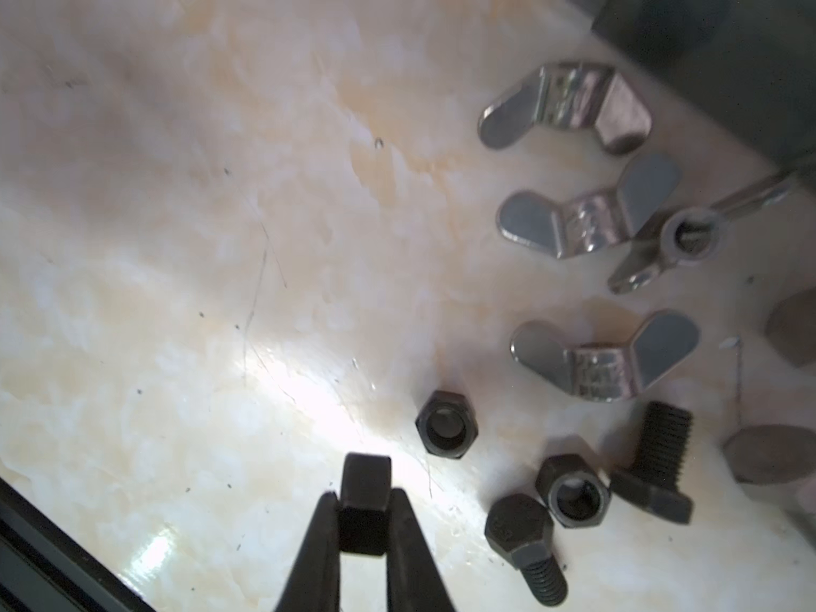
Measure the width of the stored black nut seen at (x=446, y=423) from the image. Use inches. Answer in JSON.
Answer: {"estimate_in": 0.8}
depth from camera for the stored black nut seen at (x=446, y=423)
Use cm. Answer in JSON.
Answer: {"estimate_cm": 13.7}
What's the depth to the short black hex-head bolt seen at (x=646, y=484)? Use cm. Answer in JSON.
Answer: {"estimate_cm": 11.5}
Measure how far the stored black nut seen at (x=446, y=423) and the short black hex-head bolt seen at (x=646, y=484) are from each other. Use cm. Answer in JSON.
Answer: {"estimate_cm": 6.4}
